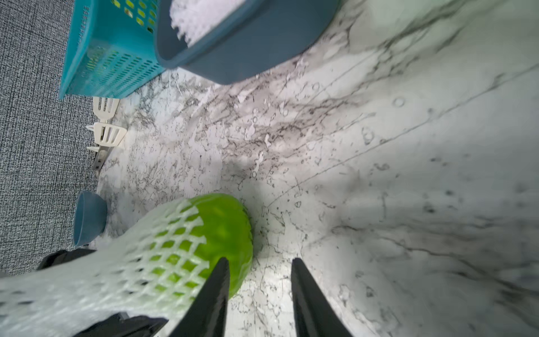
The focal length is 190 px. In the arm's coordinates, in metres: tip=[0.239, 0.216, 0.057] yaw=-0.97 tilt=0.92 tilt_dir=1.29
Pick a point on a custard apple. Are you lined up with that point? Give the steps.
Custard apple: pixel (222, 228)
Where the gripper would land, going straight down: (308, 252)
Offset right in the image ~ -0.040 m
Offset up in the image ~ 0.015 m
Image right, in the arm's axes = (cos(yaw), sin(yaw)) = (cos(-0.97), sin(-0.97)) = (0.565, -0.825)
Image up, in the arm's axes = (-sin(yaw), cos(yaw)) = (0.825, 0.565)
Move = offset right * image right + offset up * image up = -0.040 * (0.565, -0.825) + 0.015 * (0.825, 0.565) = (-0.010, 0.041) m
Target = tip + move = (0.239, 0.216) + (-0.010, 0.041) = (0.229, 0.257) m
Distance to move = sqrt((-0.010)**2 + 0.041**2) = 0.042 m
Lined up (within 0.02 m)? 0.042 >= 0.02, so no
